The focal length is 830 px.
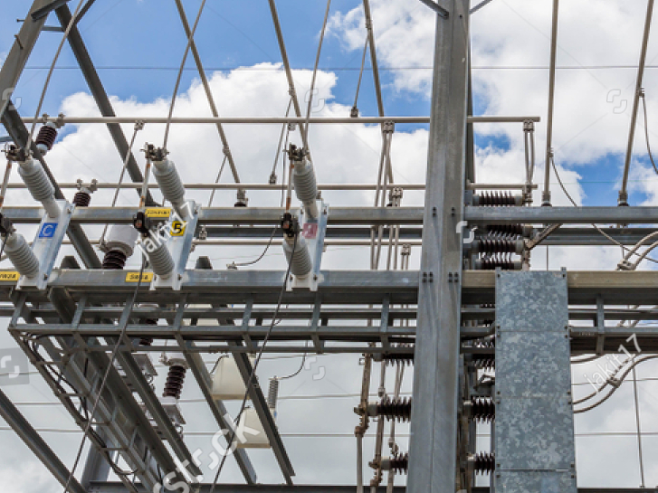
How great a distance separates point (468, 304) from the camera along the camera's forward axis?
323 inches

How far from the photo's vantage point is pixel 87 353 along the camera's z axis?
988 cm

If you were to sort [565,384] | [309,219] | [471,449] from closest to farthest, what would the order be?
1. [565,384]
2. [309,219]
3. [471,449]

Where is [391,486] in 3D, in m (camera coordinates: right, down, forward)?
(0.69, 2.61, 8.96)

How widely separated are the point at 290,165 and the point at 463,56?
8.68 ft

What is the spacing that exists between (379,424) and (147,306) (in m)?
2.84

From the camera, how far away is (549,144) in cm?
1096

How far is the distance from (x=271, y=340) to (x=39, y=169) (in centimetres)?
284

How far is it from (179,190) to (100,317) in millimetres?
1665

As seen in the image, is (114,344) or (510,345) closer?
(510,345)

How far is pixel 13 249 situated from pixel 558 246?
7191 mm

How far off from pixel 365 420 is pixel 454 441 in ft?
7.42

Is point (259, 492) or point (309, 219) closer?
point (309, 219)

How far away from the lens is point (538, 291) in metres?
7.71

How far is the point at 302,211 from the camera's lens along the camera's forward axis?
27.9 ft

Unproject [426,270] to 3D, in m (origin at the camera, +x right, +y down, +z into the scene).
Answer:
(0.94, 0.24, 7.89)

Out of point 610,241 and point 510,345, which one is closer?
point 510,345

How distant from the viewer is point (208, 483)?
41.0 ft

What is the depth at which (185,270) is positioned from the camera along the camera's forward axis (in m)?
8.53

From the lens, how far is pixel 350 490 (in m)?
12.0

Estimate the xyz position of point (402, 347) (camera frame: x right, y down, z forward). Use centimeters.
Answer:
(76, 104, 841)

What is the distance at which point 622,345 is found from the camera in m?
7.89

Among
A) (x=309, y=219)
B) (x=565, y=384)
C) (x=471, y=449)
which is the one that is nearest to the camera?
(x=565, y=384)
